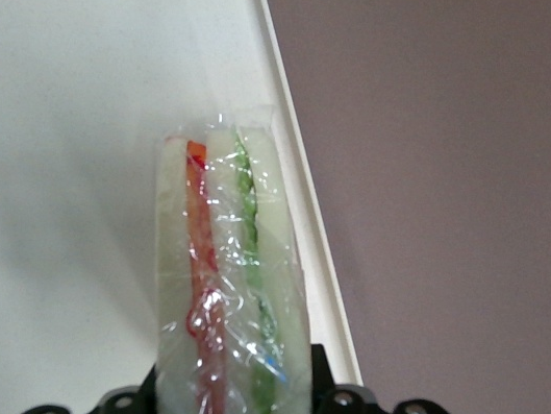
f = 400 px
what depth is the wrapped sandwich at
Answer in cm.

12.1

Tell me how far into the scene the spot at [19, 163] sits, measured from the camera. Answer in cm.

21.1

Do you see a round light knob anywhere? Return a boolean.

False

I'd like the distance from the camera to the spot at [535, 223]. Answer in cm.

26.3

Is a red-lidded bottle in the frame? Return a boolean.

False

